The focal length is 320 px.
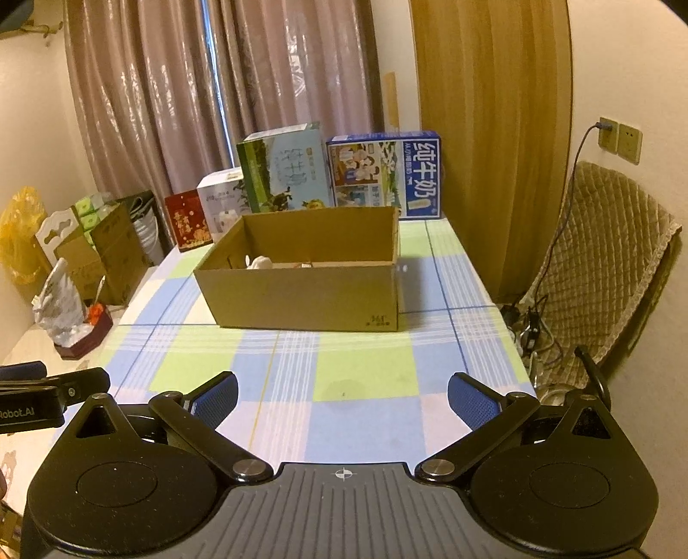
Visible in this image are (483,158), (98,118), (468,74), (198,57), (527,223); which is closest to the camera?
(468,74)

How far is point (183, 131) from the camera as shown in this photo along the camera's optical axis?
1451mm

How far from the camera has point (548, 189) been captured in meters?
0.853

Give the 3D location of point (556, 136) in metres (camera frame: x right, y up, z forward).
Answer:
(0.658, 0.496, 0.742)

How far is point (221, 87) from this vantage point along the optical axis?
1299 mm

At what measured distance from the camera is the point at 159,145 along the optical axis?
4.824 ft

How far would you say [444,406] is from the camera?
39.7 centimetres

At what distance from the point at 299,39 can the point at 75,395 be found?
5.479ft

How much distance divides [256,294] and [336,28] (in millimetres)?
1478

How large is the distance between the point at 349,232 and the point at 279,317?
9.26 inches

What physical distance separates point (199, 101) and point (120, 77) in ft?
1.898

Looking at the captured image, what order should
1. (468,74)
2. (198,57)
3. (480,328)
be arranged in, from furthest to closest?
(198,57) → (468,74) → (480,328)

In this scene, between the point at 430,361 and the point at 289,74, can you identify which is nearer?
the point at 430,361

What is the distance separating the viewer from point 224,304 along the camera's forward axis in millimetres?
543

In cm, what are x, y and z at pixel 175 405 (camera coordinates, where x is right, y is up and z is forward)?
(-4.7, -3.0, 7.8)

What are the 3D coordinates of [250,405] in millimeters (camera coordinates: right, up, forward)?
(-134, -156, 435)

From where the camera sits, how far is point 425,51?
632 millimetres

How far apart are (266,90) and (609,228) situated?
1575 millimetres

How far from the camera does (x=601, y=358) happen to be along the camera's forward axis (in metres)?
0.621

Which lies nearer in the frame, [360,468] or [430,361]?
[360,468]

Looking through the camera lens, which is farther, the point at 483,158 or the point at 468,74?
the point at 483,158

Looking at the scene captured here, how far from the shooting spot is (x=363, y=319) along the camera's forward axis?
515 millimetres

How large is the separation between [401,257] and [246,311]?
1.154 ft
